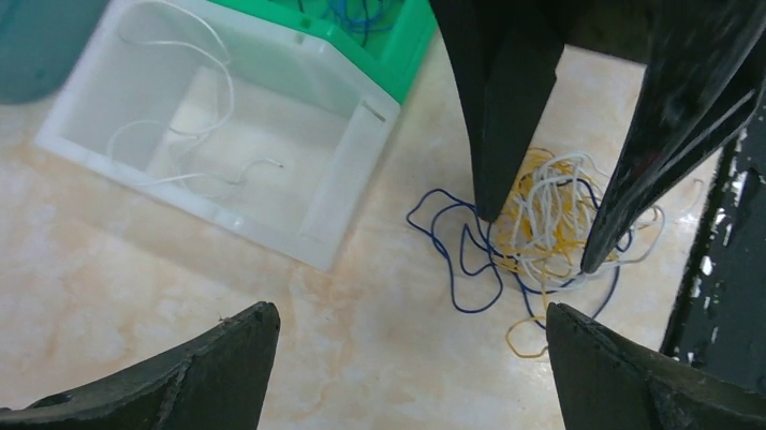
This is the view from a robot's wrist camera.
How far past the fingertips, in the pointing direction, is the labelled teal container located at (16,38)? Answer in a sentence. The gripper's remaining advance to be level with the labelled teal container located at (16,38) is 222 mm.
How far must the arm move sideways so the gripper is aligned with the labelled teal container located at (16,38)? Answer in a sentence. Measured sideways from the fingers, the position of the labelled teal container located at (16,38) is 259 mm left.
distance from fingertips to the green plastic bin located at (385,53)? Answer in a sentence. The green plastic bin located at (385,53) sits 209 mm from the gripper's fingertips.
What is the depth gap between the gripper fingertips and the white bin located at (313,118), along the approach direction only? Answer in a sentence. The forward distance from the fingertips along the tool axis to the white bin located at (313,118) is 215 mm.
so is the white bin located at (313,118) left of the tool tip or what yes
